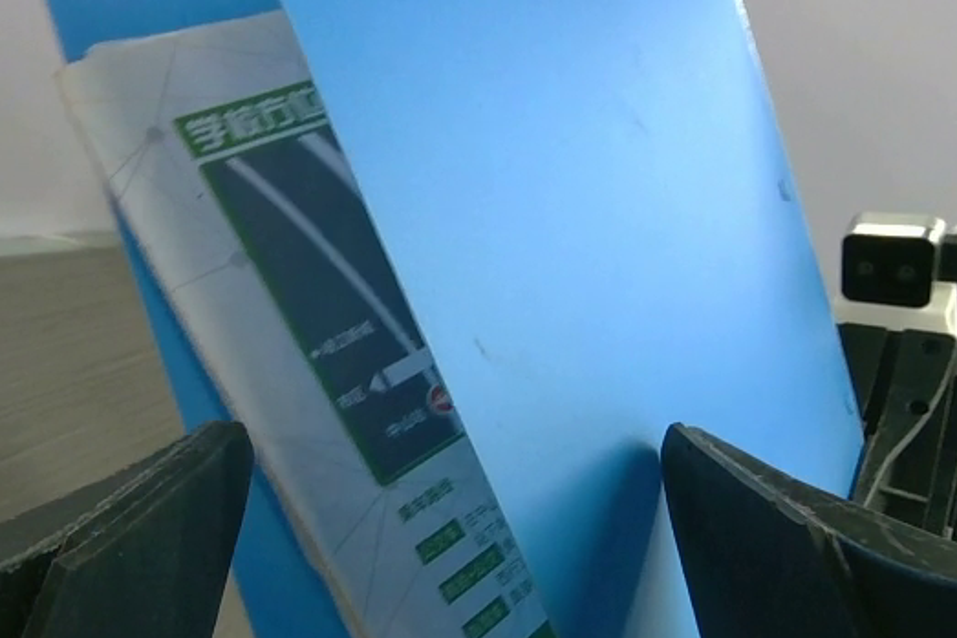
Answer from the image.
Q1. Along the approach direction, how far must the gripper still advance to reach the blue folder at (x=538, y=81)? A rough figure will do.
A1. Approx. 6 cm.

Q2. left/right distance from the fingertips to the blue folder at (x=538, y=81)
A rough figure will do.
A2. 2 cm right.

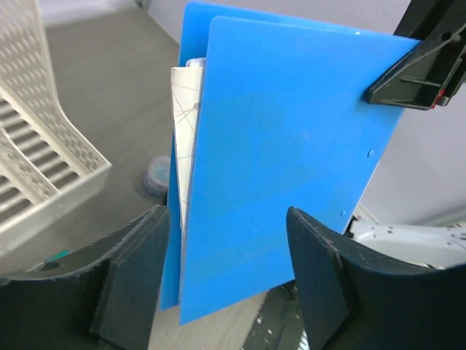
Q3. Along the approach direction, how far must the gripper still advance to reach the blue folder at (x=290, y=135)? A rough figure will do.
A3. Approx. 9 cm.

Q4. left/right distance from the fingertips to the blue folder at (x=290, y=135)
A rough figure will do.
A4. 5 cm right.

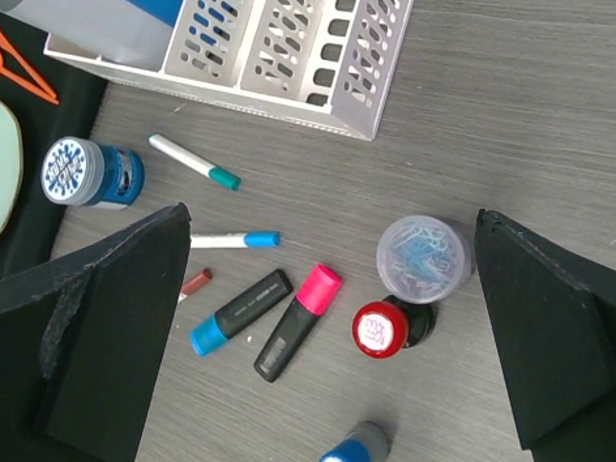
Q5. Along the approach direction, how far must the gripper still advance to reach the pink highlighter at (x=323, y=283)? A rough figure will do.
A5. Approx. 10 cm.

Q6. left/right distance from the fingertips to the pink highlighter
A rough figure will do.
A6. 1 cm left.

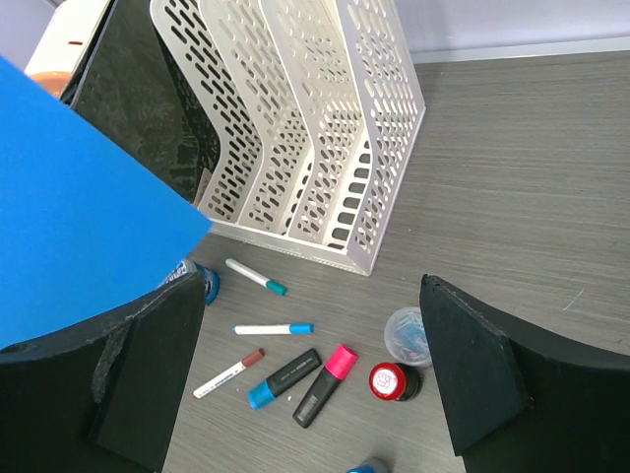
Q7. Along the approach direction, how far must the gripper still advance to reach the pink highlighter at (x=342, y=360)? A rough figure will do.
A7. Approx. 10 cm.

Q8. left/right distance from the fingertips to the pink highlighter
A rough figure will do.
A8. 3 cm right.

